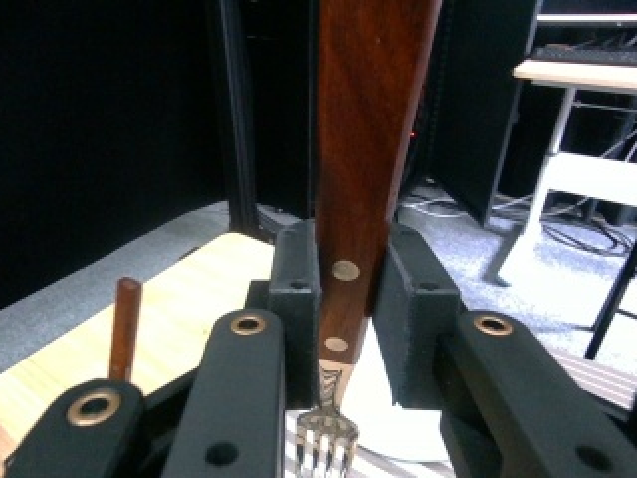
The surface at column 572, row 42 or the surface at column 235, row 96, farther from camera? Format: JSON
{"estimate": "surface at column 572, row 42"}

Tell me which of the surface at column 273, row 184 and the surface at column 22, row 234 is more distant from the lens. Format: JSON
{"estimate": "surface at column 273, row 184"}

Does the surface at column 245, row 108 appear closer to the camera than the surface at column 421, row 152 in this picture? Format: JSON
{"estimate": true}

How far is the surface at column 572, row 42 from the surface at column 245, row 108 (centimeters)? Format: JSON
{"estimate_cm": 130}

What distance separates the surface at column 518, row 40 from the camera (centimeters)? Format: JSON
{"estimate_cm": 150}

